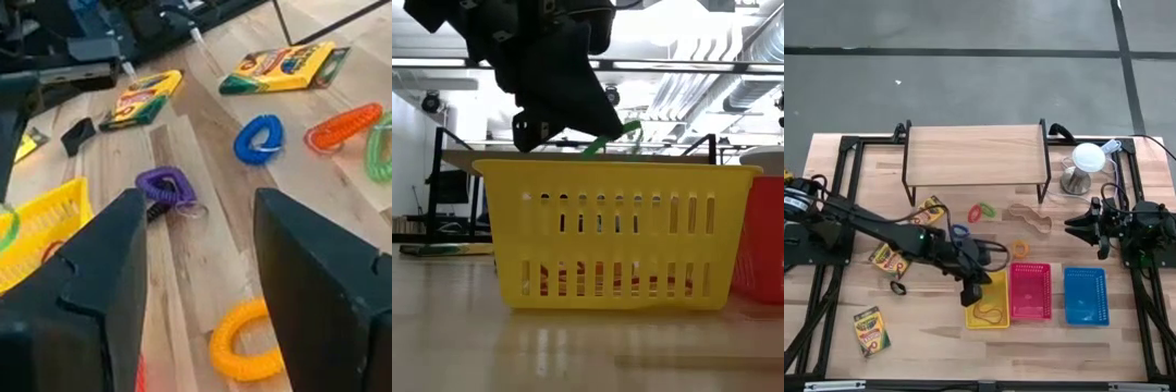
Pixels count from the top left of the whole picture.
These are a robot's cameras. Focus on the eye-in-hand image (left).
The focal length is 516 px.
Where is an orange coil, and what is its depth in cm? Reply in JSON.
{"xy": [343, 129], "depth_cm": 37.7}
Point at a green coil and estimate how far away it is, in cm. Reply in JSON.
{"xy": [386, 144], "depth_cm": 34.8}
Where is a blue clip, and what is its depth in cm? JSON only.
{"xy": [258, 137], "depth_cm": 43.4}
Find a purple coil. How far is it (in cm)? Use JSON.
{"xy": [161, 185], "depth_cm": 42.2}
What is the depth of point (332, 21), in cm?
57.1
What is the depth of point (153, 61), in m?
0.73
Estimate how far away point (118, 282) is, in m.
0.07
